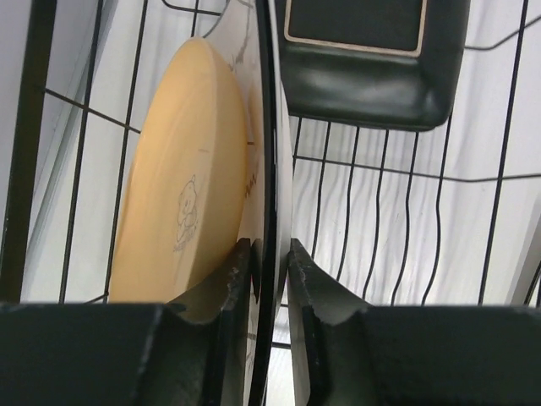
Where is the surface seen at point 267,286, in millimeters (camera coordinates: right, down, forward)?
(-1, 27, 107)

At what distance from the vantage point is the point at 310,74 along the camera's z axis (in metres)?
0.254

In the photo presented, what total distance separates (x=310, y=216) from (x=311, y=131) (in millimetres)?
79

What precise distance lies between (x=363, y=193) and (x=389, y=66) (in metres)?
0.113

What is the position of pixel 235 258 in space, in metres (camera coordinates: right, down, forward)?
(-0.013, 0.019, 0.115)

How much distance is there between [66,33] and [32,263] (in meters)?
0.233

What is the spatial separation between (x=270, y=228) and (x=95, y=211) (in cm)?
28.1

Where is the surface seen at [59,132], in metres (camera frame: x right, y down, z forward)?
(-0.225, -0.074, 0.351)

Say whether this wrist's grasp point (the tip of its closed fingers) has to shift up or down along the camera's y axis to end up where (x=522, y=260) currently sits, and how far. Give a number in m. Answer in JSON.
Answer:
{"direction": "down", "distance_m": 0.038}

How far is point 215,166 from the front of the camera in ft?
0.431

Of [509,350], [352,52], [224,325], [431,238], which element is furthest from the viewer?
[431,238]

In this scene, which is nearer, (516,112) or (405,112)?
(405,112)

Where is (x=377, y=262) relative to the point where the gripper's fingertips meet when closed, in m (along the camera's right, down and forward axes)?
(0.102, 0.039, 0.163)

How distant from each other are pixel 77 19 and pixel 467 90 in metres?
0.388

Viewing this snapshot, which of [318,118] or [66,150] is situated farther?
[66,150]

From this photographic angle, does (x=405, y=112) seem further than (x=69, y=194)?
No

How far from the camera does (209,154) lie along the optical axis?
135 mm

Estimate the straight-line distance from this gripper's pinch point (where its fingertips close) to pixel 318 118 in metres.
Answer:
0.159

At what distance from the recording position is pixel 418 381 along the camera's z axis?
3.0 cm

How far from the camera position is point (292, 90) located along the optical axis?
259mm

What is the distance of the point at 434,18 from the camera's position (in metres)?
0.251

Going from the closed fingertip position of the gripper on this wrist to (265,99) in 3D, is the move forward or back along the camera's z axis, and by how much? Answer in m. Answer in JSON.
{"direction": "back", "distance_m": 0.043}

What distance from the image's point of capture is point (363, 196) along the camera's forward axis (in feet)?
1.027

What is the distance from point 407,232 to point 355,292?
75 mm

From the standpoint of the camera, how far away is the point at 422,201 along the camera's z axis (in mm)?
313

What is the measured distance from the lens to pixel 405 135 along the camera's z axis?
0.313 metres

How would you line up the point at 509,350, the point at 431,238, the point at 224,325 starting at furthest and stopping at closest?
1. the point at 431,238
2. the point at 224,325
3. the point at 509,350
